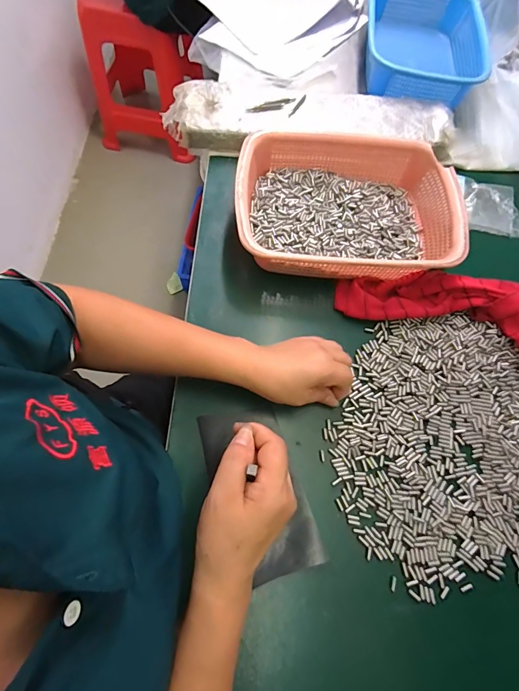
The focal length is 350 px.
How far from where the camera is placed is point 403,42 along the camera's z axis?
0.751 metres

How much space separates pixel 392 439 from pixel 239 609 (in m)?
0.249

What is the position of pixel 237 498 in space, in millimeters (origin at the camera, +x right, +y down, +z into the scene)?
(-17, 115, 265)

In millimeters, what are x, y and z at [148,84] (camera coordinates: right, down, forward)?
(-506, -1190, 1592)

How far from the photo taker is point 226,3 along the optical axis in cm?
73.9

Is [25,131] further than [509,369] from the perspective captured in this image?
Yes

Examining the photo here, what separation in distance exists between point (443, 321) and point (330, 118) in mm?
363

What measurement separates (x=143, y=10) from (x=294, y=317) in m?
1.227

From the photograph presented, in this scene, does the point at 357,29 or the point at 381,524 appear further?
the point at 357,29

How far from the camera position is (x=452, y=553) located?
1.263ft

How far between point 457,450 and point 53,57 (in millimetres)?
1787

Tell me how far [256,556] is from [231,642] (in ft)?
0.201

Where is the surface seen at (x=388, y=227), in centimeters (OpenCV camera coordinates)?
(18.7, -17.1, 51.4)

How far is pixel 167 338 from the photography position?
0.358 meters

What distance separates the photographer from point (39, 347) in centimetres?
26.0

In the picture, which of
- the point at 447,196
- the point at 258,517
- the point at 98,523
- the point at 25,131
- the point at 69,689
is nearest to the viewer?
the point at 69,689

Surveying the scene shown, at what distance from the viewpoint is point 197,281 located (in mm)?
480

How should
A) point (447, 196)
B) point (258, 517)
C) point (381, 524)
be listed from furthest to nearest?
1. point (447, 196)
2. point (381, 524)
3. point (258, 517)

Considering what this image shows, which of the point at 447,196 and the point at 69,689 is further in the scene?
the point at 447,196

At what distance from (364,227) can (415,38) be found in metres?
0.556

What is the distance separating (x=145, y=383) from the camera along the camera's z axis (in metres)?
0.578

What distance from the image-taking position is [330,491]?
0.401 meters

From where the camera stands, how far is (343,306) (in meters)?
0.479
